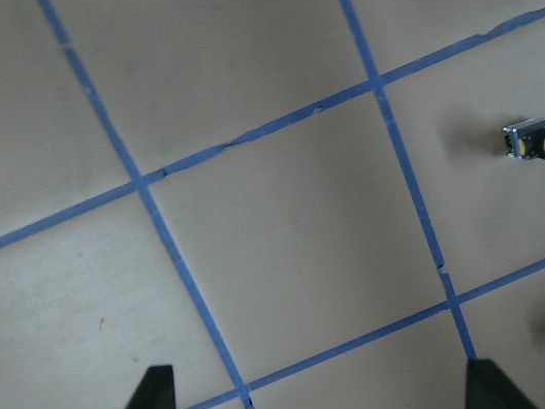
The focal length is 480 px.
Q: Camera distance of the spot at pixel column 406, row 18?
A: approx. 0.428 meters
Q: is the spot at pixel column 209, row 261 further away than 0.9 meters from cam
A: no
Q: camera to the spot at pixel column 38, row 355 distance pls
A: approx. 0.478 meters
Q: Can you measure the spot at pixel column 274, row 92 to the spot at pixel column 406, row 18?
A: approx. 0.136 meters
